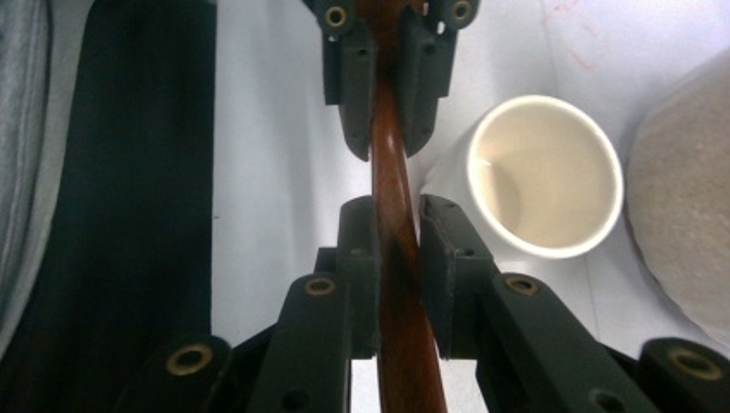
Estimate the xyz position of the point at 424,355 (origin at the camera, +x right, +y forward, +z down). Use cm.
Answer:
(1.4, 8.6, 3.4)

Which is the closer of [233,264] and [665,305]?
[233,264]

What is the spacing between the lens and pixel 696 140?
0.164 meters

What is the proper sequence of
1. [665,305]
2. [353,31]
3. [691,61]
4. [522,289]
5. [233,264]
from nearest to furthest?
[522,289]
[353,31]
[233,264]
[665,305]
[691,61]

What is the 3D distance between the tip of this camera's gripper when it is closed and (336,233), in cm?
8.4

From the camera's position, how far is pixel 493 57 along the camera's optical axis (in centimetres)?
22.7

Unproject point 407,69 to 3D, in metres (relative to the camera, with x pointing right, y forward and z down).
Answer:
(0.013, 0.117, -0.043)

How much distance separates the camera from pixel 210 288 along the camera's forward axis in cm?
17.9

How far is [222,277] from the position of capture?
180mm

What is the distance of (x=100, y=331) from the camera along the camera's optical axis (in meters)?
0.224

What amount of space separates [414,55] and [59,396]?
0.269 metres

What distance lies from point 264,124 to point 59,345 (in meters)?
0.179

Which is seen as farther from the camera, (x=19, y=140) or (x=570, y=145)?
(x=19, y=140)

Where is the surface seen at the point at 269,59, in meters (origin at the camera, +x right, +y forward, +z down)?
(-0.052, 0.206, -0.081)

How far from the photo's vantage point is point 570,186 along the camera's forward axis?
16.1cm

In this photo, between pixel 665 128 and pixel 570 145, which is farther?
pixel 665 128

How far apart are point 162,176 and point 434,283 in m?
0.220

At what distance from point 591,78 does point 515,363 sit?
0.237m

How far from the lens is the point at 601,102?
23.1cm

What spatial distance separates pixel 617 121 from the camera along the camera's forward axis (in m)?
0.229

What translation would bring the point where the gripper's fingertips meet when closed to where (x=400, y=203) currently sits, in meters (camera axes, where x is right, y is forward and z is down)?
(0.000, -0.015, -0.007)

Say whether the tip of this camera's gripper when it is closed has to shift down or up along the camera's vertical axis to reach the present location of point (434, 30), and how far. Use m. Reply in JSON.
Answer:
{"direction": "up", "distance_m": 0.058}

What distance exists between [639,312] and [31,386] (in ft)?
1.137

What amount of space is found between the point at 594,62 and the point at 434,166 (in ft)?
0.449

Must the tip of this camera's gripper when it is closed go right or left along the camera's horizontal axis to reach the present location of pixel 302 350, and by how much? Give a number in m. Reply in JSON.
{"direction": "left", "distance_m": 0.018}

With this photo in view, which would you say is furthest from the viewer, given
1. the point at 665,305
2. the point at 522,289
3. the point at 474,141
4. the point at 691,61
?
the point at 691,61

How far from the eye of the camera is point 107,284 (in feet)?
0.747
